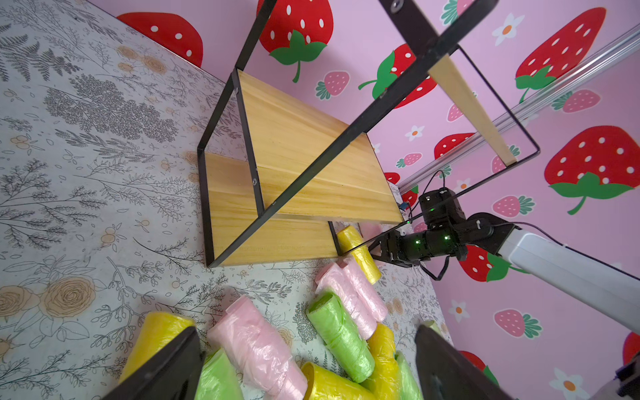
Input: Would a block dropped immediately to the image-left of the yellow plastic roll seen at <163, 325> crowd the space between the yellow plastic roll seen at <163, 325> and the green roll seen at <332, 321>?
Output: no
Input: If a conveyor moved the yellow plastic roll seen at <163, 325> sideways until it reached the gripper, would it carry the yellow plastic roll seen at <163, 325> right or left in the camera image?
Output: right
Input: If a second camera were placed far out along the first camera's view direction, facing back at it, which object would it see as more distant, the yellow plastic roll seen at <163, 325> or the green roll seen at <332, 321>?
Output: the yellow plastic roll
